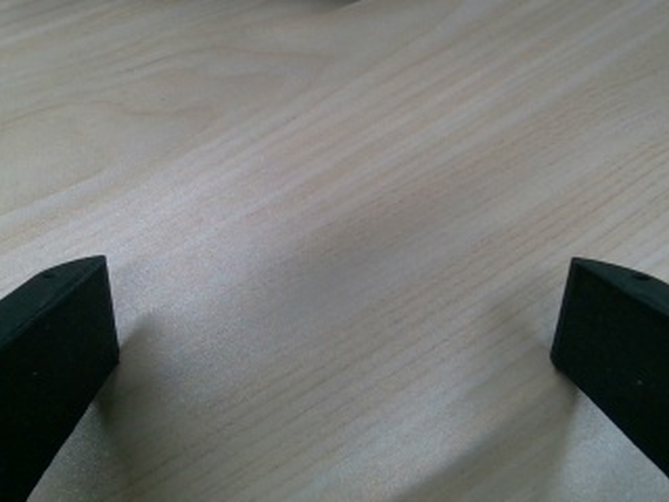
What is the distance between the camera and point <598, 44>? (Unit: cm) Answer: 17.4cm
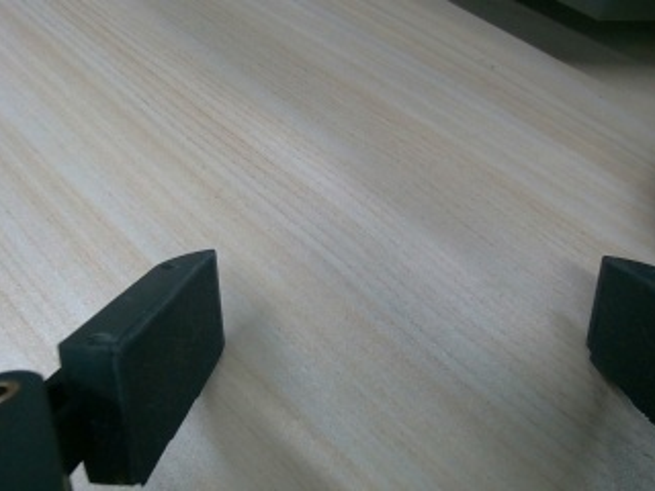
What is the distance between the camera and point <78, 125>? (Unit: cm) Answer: 13.6cm
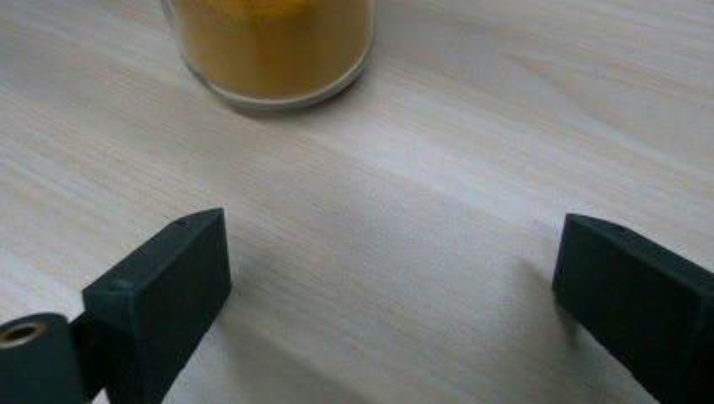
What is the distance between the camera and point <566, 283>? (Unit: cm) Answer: 9.9cm
